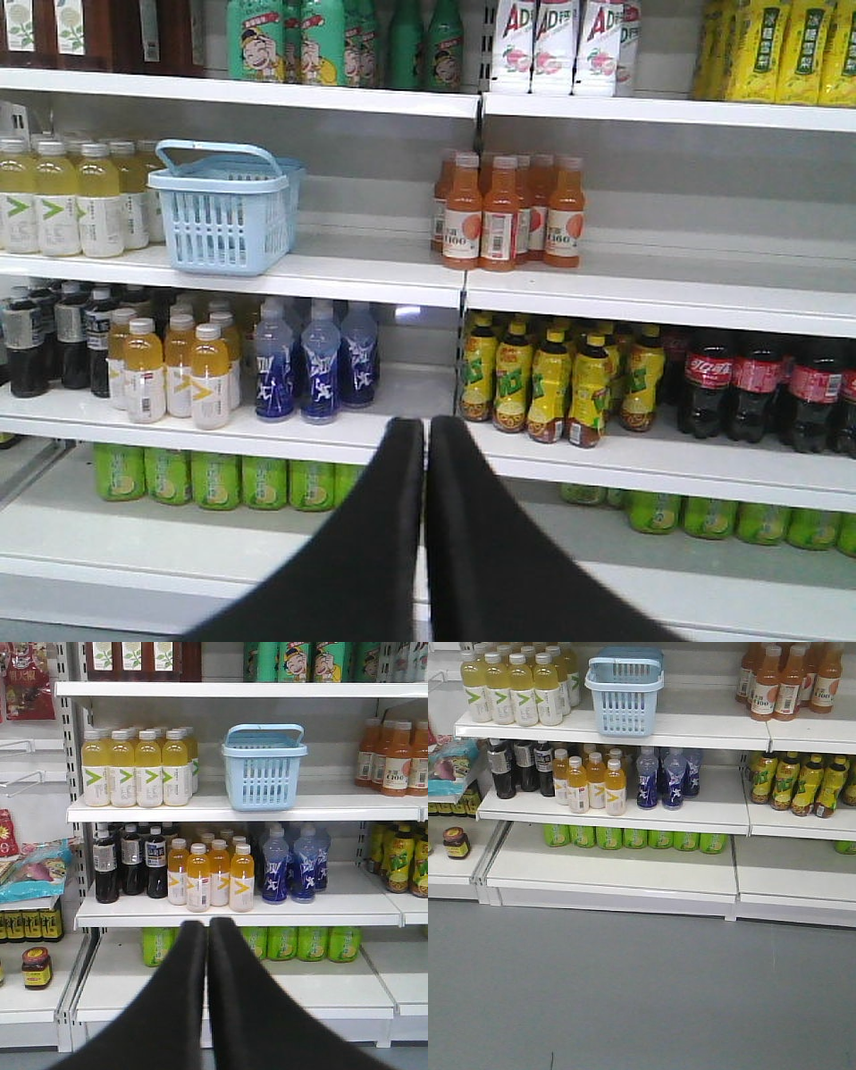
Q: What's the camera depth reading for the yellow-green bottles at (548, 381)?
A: about 114.7 centimetres
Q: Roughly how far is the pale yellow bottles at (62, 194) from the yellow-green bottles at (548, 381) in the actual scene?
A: about 85.7 centimetres
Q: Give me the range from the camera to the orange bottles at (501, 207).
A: about 112.4 centimetres
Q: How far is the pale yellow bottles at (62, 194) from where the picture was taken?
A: about 107.2 centimetres
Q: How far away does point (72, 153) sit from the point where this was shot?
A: about 110.7 centimetres
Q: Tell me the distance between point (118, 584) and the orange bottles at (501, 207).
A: about 94.7 centimetres
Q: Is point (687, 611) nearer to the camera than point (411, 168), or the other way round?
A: point (687, 611)
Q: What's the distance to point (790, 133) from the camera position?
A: about 126.1 centimetres
